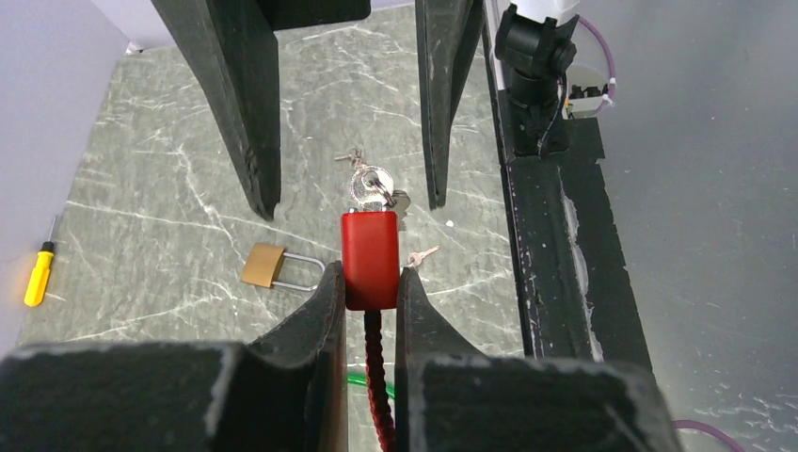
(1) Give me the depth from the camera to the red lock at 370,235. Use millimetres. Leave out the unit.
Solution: 124
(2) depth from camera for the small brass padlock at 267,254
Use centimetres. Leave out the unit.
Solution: 55
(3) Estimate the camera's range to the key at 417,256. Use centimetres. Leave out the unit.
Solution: 52
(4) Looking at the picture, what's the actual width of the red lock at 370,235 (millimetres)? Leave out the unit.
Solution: 17
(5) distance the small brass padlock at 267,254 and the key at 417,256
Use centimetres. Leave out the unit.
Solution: 20
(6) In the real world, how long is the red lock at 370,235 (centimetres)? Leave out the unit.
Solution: 3
